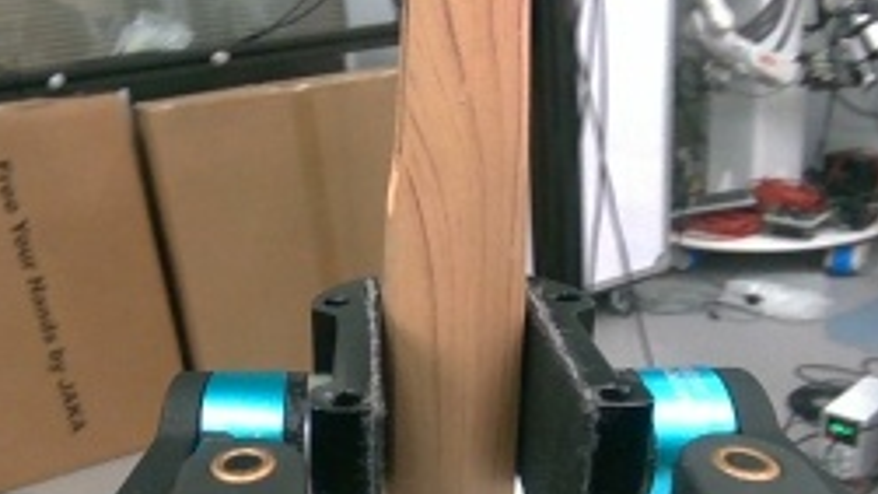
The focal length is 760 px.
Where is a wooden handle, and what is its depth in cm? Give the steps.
Pixel: (456, 187)
Opposite edges: (385, 323), (522, 324)
Apparent size = sqrt((522 - 385)^2 + (324 - 323)^2) = 137 px
Real size ≈ 1.8 cm
Depth = focal length * real size / apparent size = 760 * 1.8 / 137 = 10.0 cm
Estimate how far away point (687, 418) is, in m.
0.084
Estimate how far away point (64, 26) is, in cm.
243.8
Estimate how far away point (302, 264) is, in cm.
203.1
